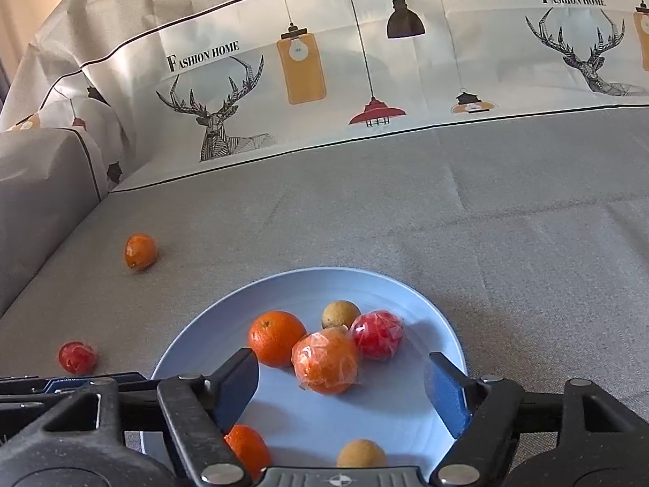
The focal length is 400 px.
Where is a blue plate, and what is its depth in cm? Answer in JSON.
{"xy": [305, 428], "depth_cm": 22.0}
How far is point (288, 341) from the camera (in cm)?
24.4
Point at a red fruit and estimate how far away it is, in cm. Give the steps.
Pixel: (376, 331)
Edge pixels: (353, 322), (398, 344)
Span in pixels = √((398 − 353)² + (344 − 322)²) = 50 px
Actual span ≈ 3.0 cm
Distance = focal length × actual span / span in pixels = 400 × 3.0 / 50 = 24.0 cm
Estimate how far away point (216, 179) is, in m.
0.507
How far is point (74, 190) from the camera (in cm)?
46.8
